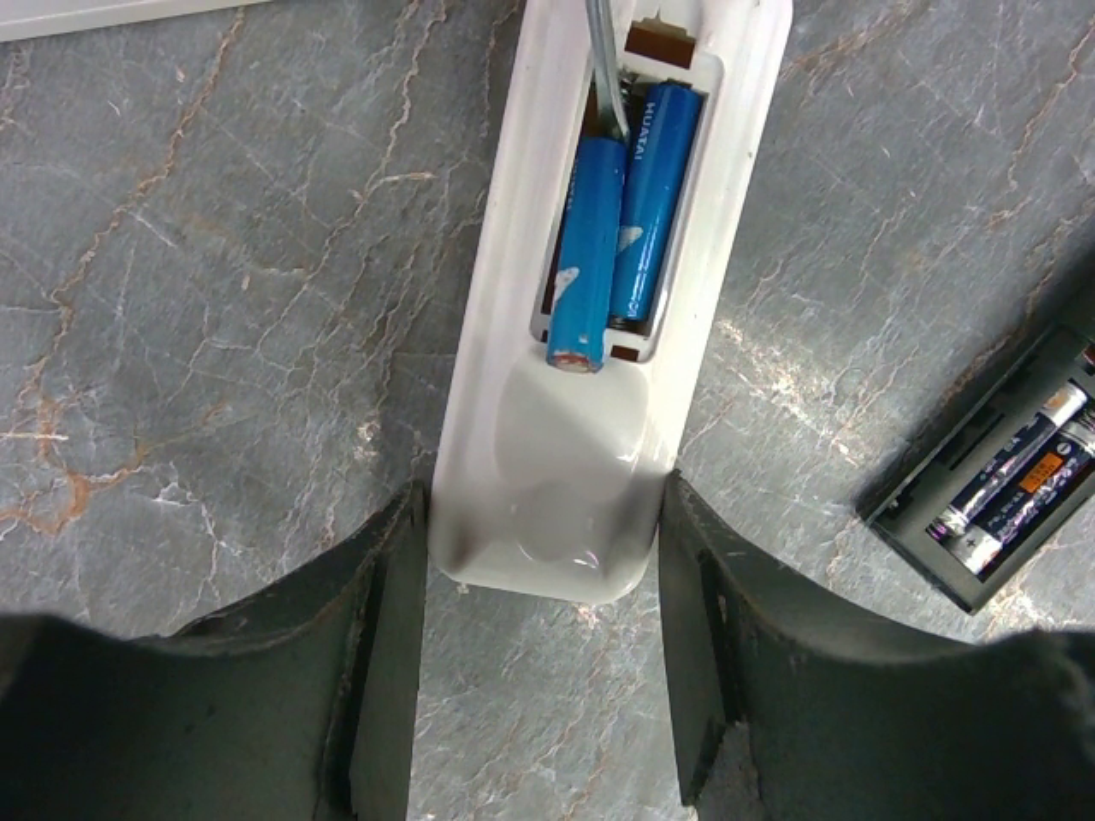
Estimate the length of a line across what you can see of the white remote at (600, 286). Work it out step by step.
Actual span ≈ 4.7 cm
Edge pixels: (477, 260), (714, 311)
Apparent span = √((714 − 477)² + (311 − 260)²) = 242 px
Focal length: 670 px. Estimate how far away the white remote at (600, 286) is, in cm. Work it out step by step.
Distance from the camera = focal length × actual span ÷ apparent span = 670 × 4.7 ÷ 242 = 13.0 cm
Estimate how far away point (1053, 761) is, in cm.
3.4
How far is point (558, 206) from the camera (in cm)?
12.3
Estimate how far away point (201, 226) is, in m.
0.136
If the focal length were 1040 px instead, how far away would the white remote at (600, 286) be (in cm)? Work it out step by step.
Distance from the camera = focal length × actual span ÷ apparent span = 1040 × 4.7 ÷ 242 = 20.2 cm
